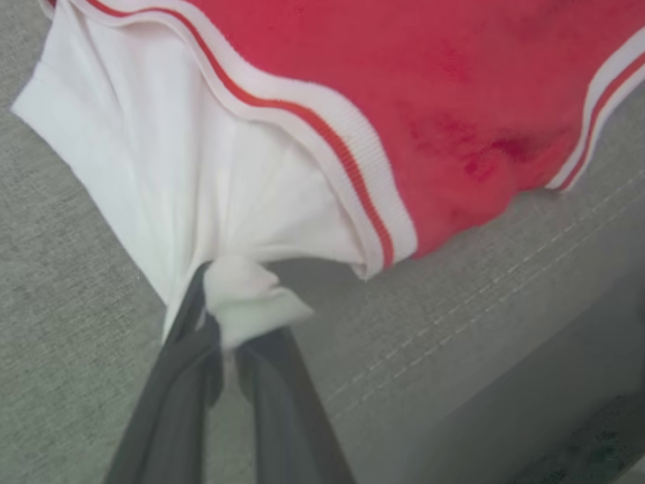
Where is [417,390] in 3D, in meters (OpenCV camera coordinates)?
(0.032, 0.050, 0.154)

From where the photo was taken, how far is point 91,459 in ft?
0.367

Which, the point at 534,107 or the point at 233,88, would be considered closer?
the point at 233,88

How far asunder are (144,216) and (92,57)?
58mm

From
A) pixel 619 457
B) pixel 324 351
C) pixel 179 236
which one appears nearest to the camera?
pixel 179 236

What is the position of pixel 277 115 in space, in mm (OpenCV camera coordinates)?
(-13, -37, 127)

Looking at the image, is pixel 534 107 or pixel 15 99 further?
pixel 534 107

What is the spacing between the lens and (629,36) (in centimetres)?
17.7

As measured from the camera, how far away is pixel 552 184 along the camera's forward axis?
6.42 inches

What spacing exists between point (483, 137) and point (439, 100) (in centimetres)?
1.8

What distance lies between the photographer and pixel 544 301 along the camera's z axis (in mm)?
172

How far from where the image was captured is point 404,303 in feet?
0.481

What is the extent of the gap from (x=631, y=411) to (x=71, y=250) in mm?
451

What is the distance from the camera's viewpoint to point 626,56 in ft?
0.574

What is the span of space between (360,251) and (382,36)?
0.076 meters

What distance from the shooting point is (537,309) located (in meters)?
0.172

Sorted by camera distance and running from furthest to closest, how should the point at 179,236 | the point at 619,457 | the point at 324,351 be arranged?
1. the point at 619,457
2. the point at 324,351
3. the point at 179,236

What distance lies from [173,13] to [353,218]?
89 millimetres

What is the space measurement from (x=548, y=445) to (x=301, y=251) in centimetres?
39.0

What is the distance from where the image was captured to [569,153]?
16.3 cm

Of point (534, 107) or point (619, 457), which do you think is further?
point (619, 457)

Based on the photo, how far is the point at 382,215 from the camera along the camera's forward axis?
131 millimetres

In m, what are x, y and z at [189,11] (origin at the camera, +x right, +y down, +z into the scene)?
(-0.044, -0.077, 0.137)
